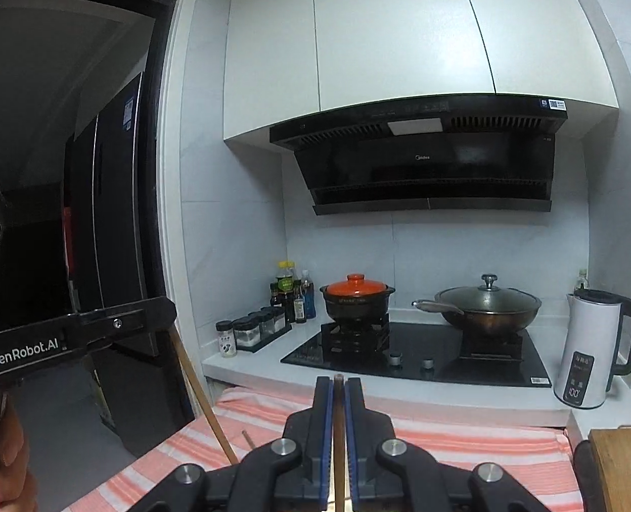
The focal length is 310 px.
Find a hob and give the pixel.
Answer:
(417, 352)

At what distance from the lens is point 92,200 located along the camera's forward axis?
3.650 feet

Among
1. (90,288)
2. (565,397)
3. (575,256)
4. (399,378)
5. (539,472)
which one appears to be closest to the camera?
(539,472)

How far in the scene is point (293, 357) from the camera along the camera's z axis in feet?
2.893

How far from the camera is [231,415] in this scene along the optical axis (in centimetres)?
68.2

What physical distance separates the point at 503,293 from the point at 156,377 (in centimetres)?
118.0

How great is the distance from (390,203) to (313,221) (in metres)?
0.361

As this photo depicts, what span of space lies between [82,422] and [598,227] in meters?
3.229

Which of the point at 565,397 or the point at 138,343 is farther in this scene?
the point at 138,343

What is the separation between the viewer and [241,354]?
95.8 centimetres

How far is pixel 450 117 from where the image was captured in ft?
2.410

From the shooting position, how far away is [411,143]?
3.029 ft

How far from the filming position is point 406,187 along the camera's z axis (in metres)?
1.038

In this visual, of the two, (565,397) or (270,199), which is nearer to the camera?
(565,397)

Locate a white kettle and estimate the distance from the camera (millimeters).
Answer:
[592,347], 416 millimeters

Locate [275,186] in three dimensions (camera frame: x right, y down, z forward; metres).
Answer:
(-0.174, -0.308, 1.330)

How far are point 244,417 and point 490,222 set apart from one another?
40.45 inches

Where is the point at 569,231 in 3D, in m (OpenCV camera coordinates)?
(0.920, -0.132, 0.858)

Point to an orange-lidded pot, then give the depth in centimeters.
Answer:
(357,297), 90.5 centimeters

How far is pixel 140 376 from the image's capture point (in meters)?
1.022

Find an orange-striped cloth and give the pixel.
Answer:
(483, 448)

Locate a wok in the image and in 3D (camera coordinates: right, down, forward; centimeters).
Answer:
(486, 307), at (43.7, 12.0, 70.3)
